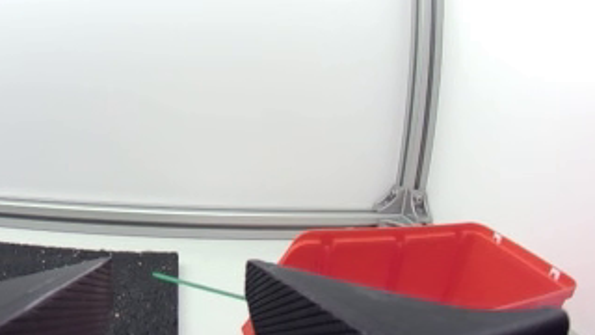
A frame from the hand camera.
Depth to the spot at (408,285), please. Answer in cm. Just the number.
37.4
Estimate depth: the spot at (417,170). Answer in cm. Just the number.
67.6
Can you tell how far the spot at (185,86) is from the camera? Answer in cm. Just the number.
58.9
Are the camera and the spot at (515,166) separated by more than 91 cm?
no
